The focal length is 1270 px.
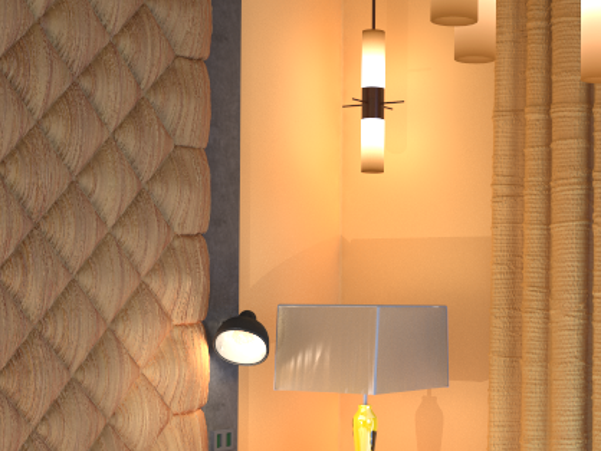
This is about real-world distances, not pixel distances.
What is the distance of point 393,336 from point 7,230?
4.34 ft

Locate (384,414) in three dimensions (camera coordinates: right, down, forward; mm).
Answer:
(328, 742, 4977)

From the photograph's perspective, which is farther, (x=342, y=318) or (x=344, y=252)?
(x=344, y=252)

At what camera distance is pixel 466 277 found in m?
4.80

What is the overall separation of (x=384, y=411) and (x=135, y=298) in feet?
4.33

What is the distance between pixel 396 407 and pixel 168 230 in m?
1.29

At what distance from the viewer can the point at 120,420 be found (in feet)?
13.2

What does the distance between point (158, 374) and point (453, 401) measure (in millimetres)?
1233

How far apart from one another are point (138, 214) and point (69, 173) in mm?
295

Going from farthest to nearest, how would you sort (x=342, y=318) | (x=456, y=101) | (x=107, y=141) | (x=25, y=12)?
(x=456, y=101)
(x=342, y=318)
(x=107, y=141)
(x=25, y=12)

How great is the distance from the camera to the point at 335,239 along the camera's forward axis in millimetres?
5119

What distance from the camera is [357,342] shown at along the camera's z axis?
13.9 ft

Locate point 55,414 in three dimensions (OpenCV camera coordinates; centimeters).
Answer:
(-71, 55, 380)

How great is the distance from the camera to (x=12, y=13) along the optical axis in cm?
370

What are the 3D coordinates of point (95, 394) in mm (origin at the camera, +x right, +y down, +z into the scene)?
(-614, 513, 3935)

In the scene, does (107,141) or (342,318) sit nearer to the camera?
(107,141)

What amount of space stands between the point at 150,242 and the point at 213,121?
56cm

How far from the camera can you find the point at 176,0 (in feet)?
14.0

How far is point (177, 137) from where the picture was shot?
4.27 meters

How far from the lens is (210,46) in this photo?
14.6 feet

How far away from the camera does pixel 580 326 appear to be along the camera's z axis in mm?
4299

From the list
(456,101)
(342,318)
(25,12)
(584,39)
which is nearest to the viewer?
(584,39)
